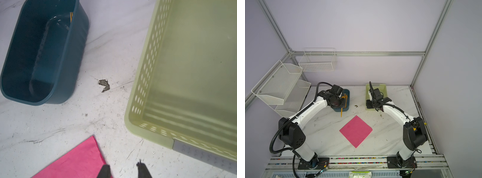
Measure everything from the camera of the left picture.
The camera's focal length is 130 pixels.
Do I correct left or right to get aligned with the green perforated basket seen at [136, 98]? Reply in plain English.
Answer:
Right, that's it.
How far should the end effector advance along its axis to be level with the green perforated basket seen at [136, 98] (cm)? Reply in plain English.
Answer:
9.9 centimetres from the fingertips.
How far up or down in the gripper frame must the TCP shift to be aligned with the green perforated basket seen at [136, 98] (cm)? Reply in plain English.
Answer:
Moving 0.6 centimetres up aligns it.
